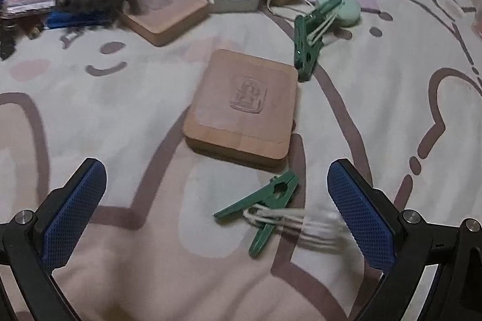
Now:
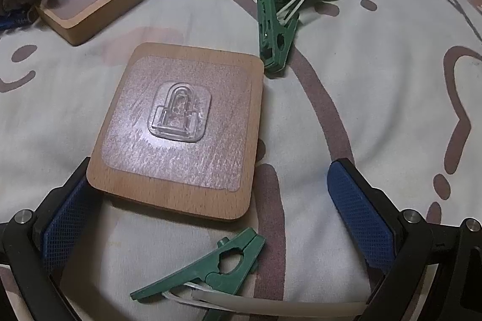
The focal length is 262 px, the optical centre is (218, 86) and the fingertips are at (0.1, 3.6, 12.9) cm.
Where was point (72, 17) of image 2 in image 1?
[158, 25]
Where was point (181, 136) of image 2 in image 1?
[248, 109]
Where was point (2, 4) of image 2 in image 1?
[88, 6]
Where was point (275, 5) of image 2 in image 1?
[306, 31]
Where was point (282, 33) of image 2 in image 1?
[310, 52]
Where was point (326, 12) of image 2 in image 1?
[342, 36]
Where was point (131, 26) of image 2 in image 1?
[203, 36]
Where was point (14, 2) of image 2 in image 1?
[98, 5]
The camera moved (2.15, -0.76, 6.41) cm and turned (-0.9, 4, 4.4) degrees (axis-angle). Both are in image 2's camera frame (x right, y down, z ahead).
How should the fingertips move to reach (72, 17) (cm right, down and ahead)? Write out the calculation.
In image 1: (158, 25)
Lens distortion: too large to triangulate
Estimated depth ≈ 13.9 cm
Right of the camera ≈ -9.0 cm
Down from the camera ≈ -4.2 cm
Offset = (right, down, depth) - fingertips = (-9.0, -4.2, 13.9) - (0.1, 3.6, 12.9) = (-9.1, -7.8, 1.0) cm
Would closing now pinch that exact spot? no
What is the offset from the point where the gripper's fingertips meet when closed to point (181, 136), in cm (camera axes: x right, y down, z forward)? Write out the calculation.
In image 1: (248, 109)
Lens distortion: small
Corrected for the turn = (248, 109) rotated by (0.9, -4, -4.4) degrees = (231, 103)
Shift in x = 231 - 181 = 50 px
Pixels from centre = 231 - 218 = 13 px
Depth = (focal length * move right - pixels from centre * move ahead) / shift = (262 * 2.15 - 13 * 6.41) / 50 = (563.3 - 83.33) / 50 = 479.97 / 50 = 9.6 cm
Right of the camera = (x - centre x) * depth / focal length = (181 - 218) * 9.6 / 262 = -1.4 cm
Down from the camera = (y - centre y) * depth / focal length = (136 - 86) * 9.6 / 262 = 1.8 cm
Offset = (right, down, depth) - fingertips = (-1.4, 1.8, 9.6) - (0.1, 3.6, 12.9) = (-1.5, -1.8, -3.3) cm
Would closing now pinch that exact spot? no
